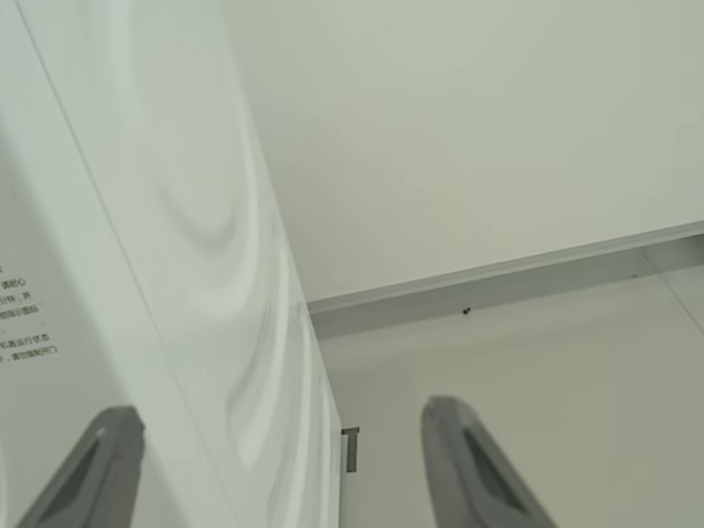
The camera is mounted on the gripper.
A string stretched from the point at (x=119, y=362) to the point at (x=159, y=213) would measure 4.2in.
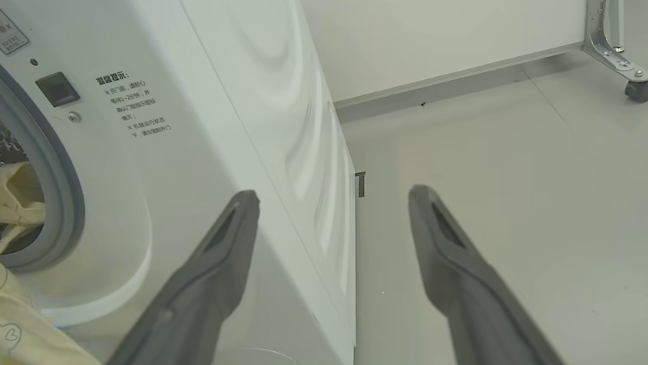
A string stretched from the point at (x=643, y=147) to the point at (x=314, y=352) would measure 24.8in.
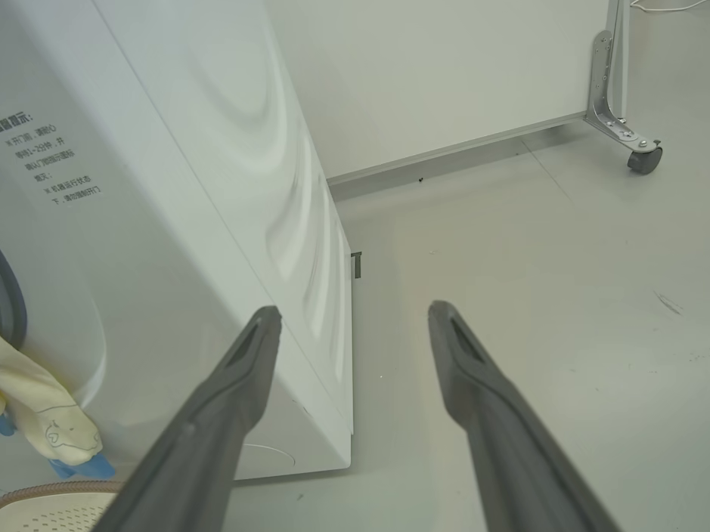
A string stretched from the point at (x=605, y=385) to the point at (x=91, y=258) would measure 20.9in.
